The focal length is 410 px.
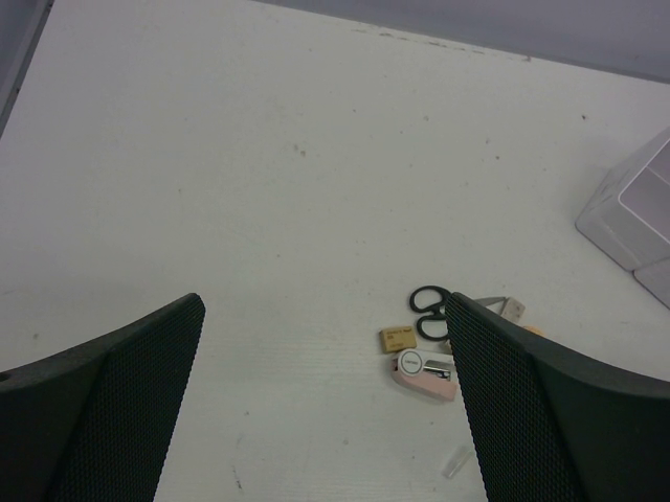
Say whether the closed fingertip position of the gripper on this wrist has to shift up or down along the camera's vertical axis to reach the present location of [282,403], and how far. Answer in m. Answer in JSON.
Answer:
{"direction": "down", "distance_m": 0.111}

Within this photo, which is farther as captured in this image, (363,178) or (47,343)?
(363,178)

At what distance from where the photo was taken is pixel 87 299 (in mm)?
366

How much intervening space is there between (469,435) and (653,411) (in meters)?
0.385

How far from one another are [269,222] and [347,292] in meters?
0.111

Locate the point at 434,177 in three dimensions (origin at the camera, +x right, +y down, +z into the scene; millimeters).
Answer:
(116, -95, 506)

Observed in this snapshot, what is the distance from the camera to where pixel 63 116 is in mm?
429

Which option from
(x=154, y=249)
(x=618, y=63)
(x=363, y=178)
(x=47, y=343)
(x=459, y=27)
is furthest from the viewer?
(x=618, y=63)

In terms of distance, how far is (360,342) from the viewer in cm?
40.6

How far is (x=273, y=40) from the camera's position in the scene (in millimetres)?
535

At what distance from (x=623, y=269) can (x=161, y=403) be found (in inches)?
22.56

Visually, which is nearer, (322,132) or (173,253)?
(173,253)

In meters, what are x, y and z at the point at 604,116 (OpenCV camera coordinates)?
(0.406, -0.212, 0.622)

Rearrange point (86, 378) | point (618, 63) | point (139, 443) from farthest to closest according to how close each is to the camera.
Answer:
point (618, 63)
point (139, 443)
point (86, 378)

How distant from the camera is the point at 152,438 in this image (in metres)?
0.112

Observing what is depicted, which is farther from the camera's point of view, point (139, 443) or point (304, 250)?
point (304, 250)

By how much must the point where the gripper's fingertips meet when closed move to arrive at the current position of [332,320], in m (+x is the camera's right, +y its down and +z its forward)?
(-0.001, 0.042, 0.260)

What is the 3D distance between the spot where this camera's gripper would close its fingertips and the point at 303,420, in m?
0.254

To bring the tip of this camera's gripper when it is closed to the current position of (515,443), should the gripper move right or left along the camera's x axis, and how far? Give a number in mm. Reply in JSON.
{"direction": "right", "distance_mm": 48}

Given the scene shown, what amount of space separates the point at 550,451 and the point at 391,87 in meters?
0.540

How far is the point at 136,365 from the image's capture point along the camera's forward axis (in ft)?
0.338

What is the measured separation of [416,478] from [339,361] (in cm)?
12.5

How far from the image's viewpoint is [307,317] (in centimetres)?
40.4

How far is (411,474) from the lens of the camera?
36.9 centimetres

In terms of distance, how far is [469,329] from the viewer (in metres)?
0.125

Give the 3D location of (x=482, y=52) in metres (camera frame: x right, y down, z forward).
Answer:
(0.214, -0.307, 0.617)
